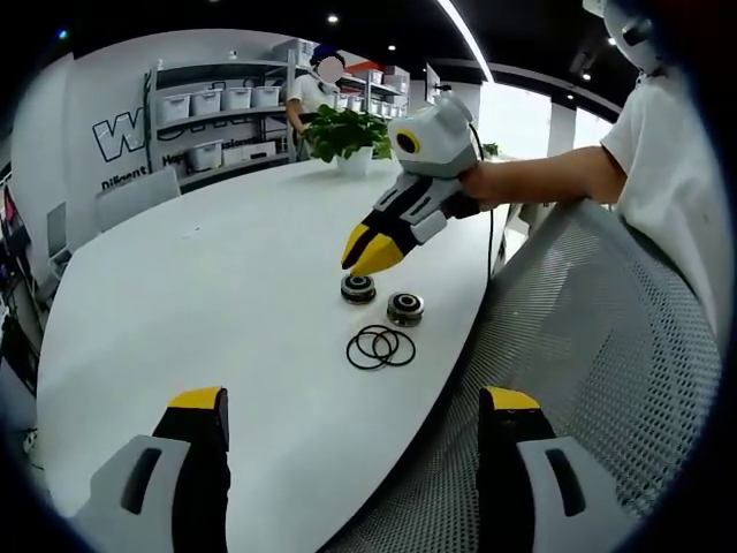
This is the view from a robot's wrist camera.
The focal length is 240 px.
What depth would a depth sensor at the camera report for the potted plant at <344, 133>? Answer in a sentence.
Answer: Measured from the camera, the potted plant at <344, 133> is 781 millimeters away.
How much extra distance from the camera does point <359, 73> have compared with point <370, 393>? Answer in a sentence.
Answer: The additional distance from the camera to point <359, 73>, beyond point <370, 393>, is 2570 millimeters.
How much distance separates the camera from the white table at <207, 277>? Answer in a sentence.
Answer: The white table at <207, 277> is at a depth of 332 millimeters.
